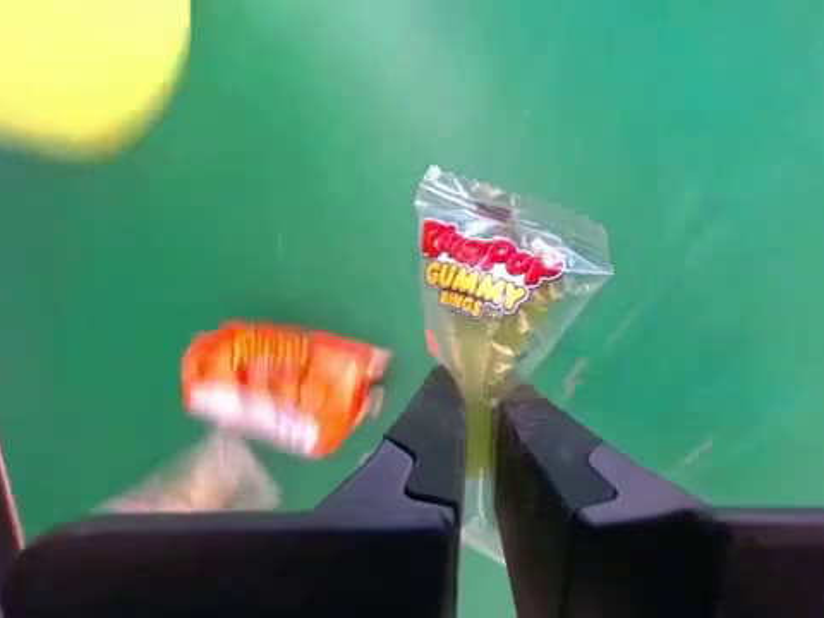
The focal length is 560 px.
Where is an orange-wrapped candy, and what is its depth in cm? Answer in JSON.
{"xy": [278, 380], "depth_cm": 19.1}
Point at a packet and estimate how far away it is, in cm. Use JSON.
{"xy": [515, 254], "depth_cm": 9.9}
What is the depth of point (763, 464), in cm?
16.0
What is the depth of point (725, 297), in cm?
16.6
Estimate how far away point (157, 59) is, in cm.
23.1
